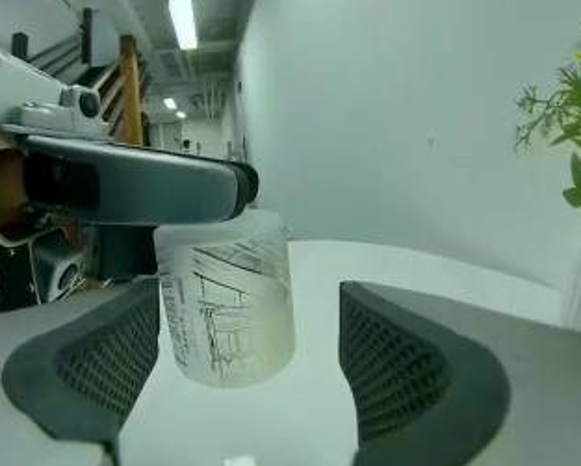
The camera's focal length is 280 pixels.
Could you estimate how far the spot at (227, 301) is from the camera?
11 centimetres
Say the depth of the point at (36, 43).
242 centimetres
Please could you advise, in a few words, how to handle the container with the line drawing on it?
Grip its sides gently, keeping it upright.
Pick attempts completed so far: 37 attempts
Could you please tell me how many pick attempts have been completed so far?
So far, 37 attempts have been completed.
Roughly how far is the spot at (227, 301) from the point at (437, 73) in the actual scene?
60 centimetres
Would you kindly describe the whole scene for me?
A pale, frosted cup-like container with a dark line drawing on it stands on a white surface, seen past two dark gripper pads. A grey metallic device reaches in from the left, and some green leaves show at the right edge. Behind them are a plain pale wall and a long indoor space with ceiling lights.
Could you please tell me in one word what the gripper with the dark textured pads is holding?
Nothing
